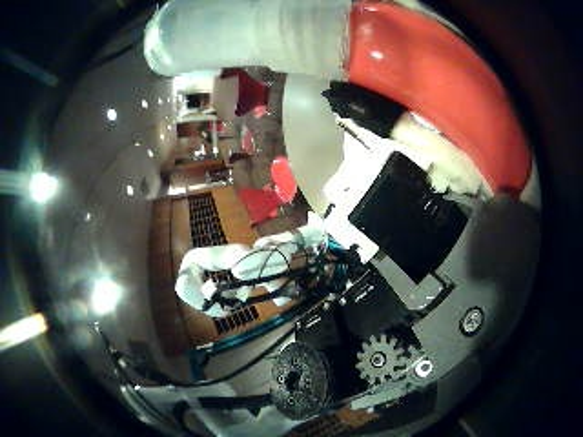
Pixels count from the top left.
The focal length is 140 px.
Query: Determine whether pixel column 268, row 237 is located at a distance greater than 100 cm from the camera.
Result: No
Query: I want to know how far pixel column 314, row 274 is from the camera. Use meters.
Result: Estimated at 0.684 m.
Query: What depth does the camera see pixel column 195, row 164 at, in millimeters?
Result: I'd say 4424 mm.
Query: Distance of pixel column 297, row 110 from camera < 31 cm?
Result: No
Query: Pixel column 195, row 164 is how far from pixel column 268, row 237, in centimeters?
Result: ~553.3 cm
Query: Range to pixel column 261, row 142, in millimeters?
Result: Close to 2378 mm.
